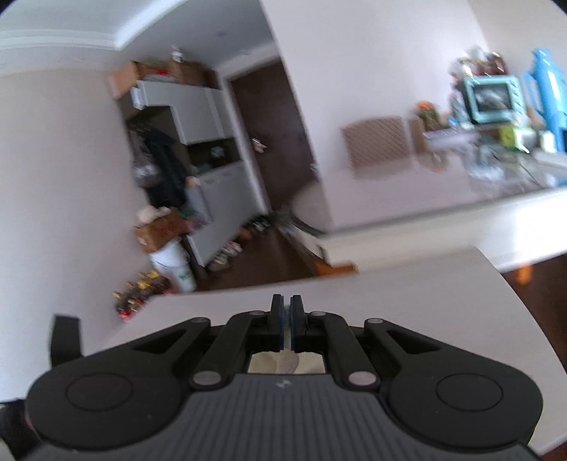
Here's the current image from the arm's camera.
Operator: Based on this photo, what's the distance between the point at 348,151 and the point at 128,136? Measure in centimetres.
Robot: 199.4
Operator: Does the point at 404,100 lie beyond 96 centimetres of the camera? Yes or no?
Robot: yes
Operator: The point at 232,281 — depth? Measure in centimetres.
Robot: 214.6
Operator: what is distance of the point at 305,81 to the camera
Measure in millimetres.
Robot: 1648
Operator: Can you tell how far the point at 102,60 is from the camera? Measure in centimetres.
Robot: 154.2
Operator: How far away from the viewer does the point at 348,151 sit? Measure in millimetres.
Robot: 1593
